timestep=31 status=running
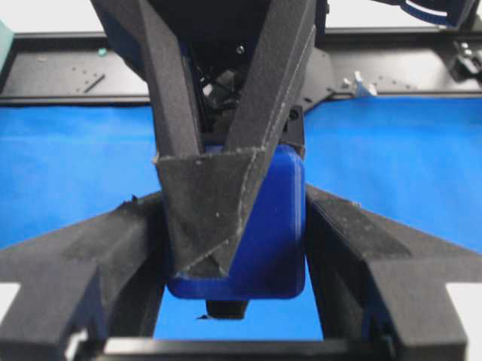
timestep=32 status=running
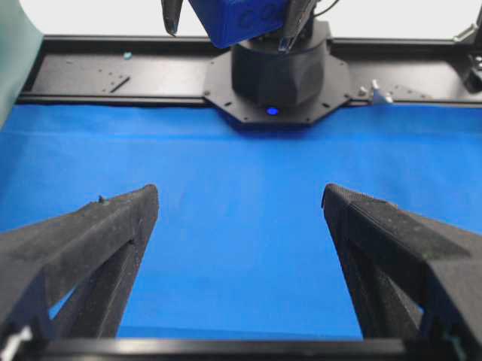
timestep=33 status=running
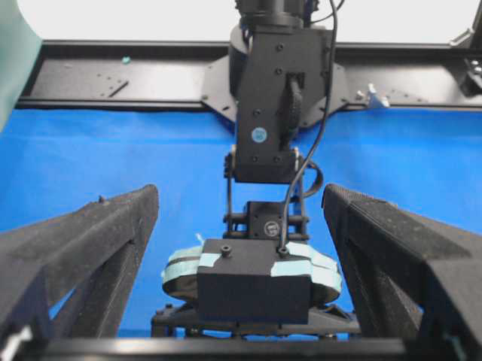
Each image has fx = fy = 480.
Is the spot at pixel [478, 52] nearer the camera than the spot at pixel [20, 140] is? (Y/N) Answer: N
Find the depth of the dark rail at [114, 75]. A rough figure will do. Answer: 29 inches
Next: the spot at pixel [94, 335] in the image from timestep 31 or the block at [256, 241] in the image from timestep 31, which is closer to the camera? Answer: the spot at pixel [94, 335] in the image from timestep 31
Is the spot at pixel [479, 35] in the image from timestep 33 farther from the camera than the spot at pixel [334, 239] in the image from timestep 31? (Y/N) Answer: Y
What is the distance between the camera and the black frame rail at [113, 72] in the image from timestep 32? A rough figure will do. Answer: 28 inches
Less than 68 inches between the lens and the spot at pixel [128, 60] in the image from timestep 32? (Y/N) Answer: Y
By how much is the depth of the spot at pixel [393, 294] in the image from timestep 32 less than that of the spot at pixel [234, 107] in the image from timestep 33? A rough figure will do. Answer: 19 inches
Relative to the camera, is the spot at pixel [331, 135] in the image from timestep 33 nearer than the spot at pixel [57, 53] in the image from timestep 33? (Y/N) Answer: Y
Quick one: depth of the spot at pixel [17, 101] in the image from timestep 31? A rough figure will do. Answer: 25 inches
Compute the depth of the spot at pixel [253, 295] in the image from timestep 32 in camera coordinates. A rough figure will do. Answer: 18 inches
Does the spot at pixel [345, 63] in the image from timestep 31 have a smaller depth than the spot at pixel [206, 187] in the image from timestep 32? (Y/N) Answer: N
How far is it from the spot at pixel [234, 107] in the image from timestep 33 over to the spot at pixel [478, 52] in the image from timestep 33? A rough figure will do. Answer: 16 inches
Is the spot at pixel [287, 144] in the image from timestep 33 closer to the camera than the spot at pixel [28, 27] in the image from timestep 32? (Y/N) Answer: Y
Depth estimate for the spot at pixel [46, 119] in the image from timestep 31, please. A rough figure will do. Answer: 24 inches
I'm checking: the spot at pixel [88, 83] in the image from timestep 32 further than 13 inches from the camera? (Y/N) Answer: Y
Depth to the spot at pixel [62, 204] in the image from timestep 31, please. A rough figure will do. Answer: 20 inches
